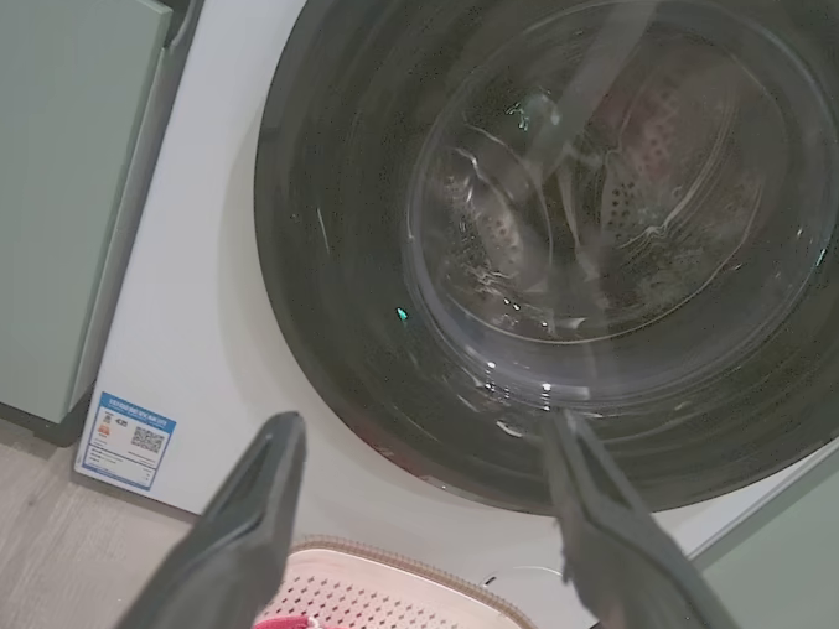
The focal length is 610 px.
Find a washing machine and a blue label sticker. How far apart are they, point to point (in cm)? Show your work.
Washing machine: at (645, 176), depth ≈ 44.1 cm
Blue label sticker: at (127, 445), depth ≈ 58.4 cm
Difference in the image plane ≈ 49.7 cm
Depth difference = 58.4 − 44.1 = 14.3 cm
Straight-line distance = √(difference in the image plane² + depth difference²) = √(49.7² + 14.3²) = 51.7 cm
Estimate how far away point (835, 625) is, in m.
0.75
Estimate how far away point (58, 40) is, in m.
0.38
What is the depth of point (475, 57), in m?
0.38
